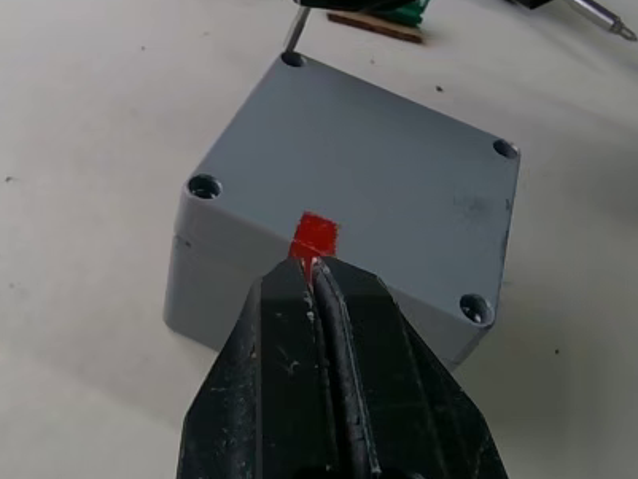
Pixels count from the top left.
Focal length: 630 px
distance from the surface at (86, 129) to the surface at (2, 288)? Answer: ~2.8 inches
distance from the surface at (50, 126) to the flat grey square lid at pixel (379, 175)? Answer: ~4.9 inches
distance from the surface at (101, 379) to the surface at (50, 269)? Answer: ~1.5 inches
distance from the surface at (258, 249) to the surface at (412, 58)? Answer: ~7.6 inches
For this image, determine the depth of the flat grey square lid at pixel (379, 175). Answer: ~6.4 inches
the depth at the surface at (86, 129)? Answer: ~8.6 inches
